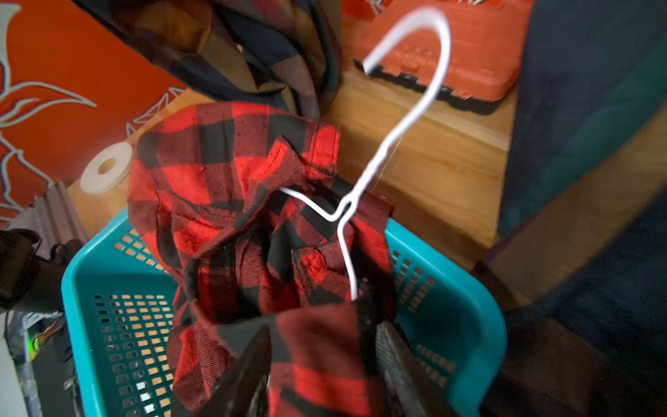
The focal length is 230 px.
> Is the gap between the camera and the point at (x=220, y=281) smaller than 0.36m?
Yes.
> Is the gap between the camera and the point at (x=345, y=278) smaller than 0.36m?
Yes.
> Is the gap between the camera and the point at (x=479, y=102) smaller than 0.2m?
No.
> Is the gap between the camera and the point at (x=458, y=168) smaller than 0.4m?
Yes.
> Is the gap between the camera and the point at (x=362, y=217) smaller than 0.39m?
Yes.
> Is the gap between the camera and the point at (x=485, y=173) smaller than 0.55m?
Yes.
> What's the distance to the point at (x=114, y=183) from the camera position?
0.477m.
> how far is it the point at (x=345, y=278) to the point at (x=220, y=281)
0.101m.
